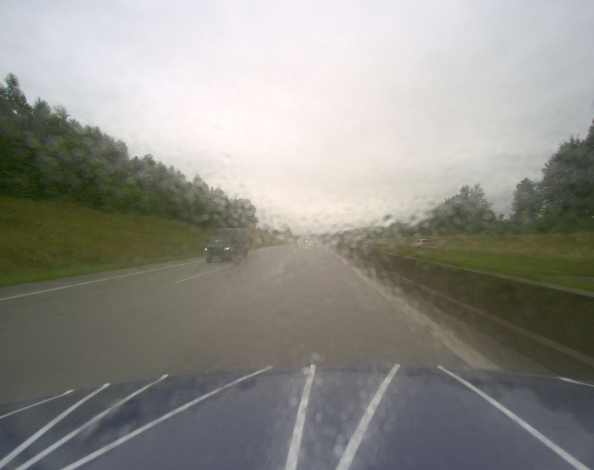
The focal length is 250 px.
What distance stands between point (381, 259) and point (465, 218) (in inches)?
2650

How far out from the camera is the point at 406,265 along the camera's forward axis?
23.4ft

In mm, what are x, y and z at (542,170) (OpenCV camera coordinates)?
(49900, -13046, 46967)

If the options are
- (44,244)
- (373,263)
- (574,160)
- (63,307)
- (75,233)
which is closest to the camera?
(63,307)

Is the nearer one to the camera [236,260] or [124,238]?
[236,260]

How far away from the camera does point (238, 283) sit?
9695 mm

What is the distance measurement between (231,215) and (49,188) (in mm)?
43461

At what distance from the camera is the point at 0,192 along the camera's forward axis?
23.0 m

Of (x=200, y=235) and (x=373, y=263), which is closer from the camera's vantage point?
(x=373, y=263)

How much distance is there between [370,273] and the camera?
10930 millimetres

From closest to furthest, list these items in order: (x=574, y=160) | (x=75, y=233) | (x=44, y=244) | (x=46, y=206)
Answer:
1. (x=44, y=244)
2. (x=75, y=233)
3. (x=46, y=206)
4. (x=574, y=160)

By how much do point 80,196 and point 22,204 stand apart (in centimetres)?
776

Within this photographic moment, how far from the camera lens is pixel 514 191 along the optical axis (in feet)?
173

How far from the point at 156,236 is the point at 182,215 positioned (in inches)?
767

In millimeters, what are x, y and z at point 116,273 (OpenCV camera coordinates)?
(-10097, 2194, 14694)

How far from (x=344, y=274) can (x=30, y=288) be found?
41.3ft

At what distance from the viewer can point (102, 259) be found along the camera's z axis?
62.3ft

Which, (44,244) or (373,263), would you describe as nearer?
(373,263)

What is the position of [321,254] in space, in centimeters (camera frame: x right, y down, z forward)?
(254, 199, 2502)

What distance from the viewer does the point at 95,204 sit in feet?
104

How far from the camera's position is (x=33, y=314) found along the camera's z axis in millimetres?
6529

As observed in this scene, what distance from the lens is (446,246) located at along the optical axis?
23339 millimetres

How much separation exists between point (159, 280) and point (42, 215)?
18.8 m
